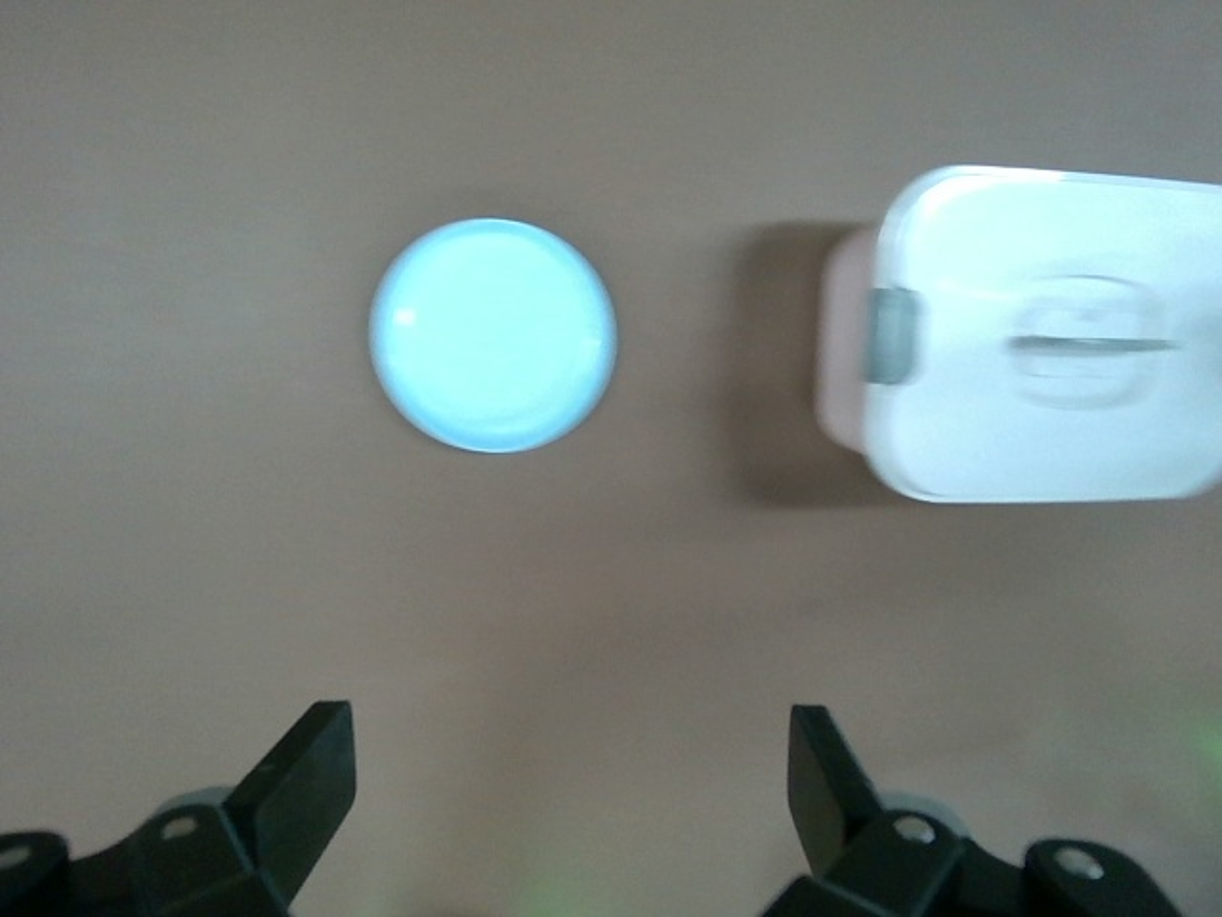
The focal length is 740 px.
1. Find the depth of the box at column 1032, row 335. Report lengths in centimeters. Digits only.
53.5
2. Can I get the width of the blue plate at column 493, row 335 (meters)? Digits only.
0.197
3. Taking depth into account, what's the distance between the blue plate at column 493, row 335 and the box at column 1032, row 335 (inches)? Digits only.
16.1
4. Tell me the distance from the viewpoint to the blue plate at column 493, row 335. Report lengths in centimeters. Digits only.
60.8
